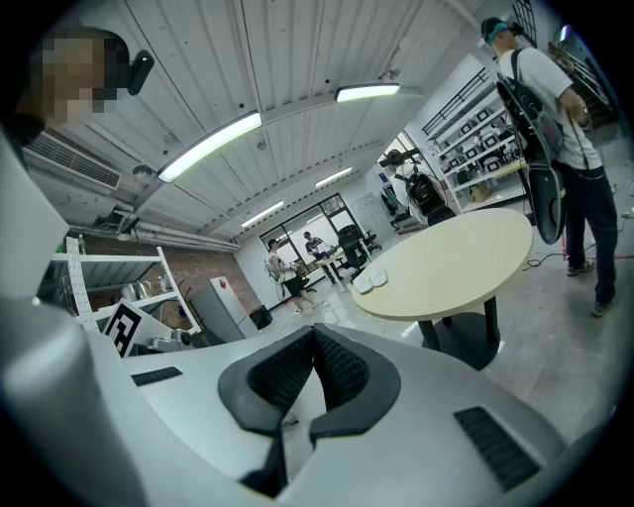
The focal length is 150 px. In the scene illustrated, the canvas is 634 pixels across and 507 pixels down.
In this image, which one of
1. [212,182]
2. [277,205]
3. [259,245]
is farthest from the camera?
[259,245]

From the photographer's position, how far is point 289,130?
2.05 m

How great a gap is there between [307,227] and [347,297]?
3.05 m

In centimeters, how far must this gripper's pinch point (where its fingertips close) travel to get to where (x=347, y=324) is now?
211.2

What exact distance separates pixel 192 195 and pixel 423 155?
34.092 feet

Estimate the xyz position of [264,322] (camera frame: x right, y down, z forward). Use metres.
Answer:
(-1.299, 1.943, 3.764)

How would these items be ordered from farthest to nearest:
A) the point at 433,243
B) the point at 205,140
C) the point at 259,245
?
the point at 259,245 → the point at 205,140 → the point at 433,243

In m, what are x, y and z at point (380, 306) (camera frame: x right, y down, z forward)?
(0.270, 0.221, 0.548)

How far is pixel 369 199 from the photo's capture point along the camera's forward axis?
17.424ft

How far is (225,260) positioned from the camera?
4.29 metres

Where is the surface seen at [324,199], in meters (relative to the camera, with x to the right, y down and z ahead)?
(0.416, -1.847, 5.213)

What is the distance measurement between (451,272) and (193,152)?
6.968ft

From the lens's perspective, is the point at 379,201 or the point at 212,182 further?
the point at 379,201

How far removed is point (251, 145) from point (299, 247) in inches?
137.79

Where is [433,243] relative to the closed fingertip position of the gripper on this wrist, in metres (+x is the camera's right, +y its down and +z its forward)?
(0.738, -0.101, 0.662)

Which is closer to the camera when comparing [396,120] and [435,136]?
[435,136]

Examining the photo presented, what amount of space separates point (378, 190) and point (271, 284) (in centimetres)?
539.4

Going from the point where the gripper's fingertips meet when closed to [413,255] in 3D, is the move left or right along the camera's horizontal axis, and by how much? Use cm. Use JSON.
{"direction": "right", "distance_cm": 60.6}

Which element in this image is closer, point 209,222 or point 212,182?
point 212,182

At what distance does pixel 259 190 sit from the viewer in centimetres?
330.0

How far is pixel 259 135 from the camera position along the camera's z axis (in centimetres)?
182.4

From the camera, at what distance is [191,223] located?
8.937 feet

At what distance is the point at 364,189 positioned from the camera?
5356mm

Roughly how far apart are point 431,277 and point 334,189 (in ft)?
17.48

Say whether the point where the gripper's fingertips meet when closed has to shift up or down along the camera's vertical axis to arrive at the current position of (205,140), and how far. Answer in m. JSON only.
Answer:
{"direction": "up", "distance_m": 1.137}

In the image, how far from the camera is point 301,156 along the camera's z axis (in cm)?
295.8

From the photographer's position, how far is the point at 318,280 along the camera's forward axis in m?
5.02
